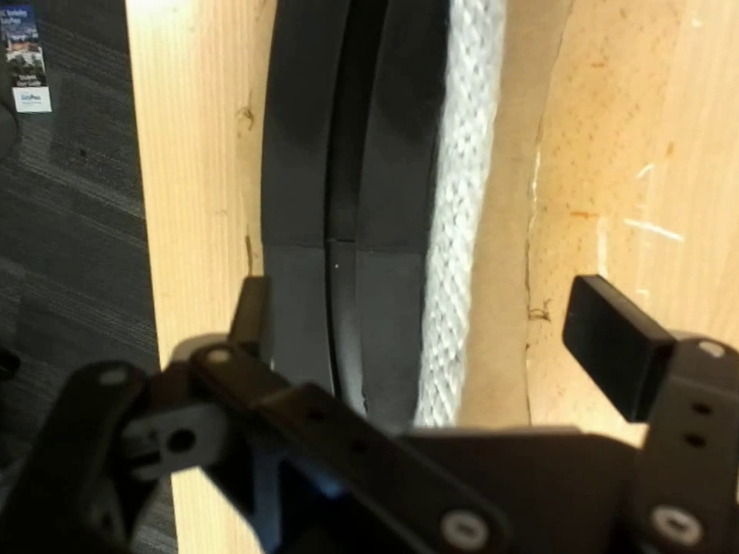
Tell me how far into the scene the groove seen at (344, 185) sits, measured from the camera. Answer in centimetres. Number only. 19.2
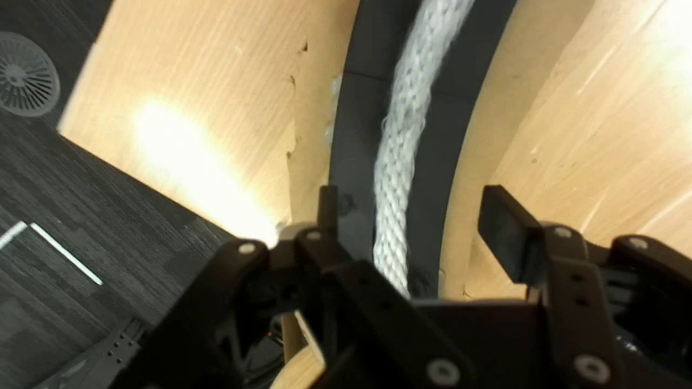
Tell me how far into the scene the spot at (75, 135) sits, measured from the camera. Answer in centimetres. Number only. 27.1
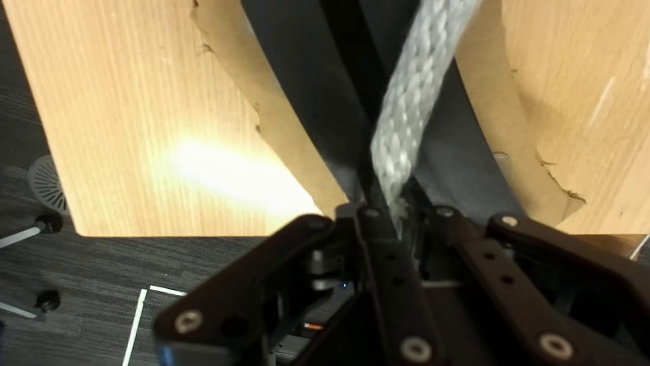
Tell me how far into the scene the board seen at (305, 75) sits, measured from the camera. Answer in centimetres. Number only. 13.7
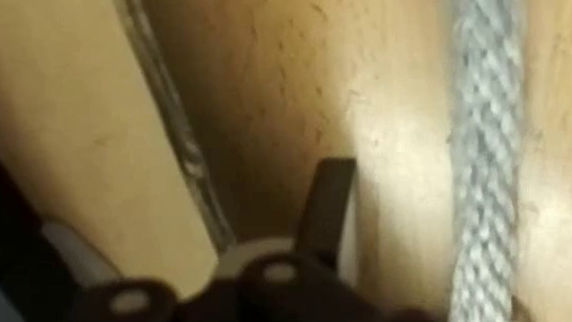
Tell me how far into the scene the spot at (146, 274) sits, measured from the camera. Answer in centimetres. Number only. 18.5
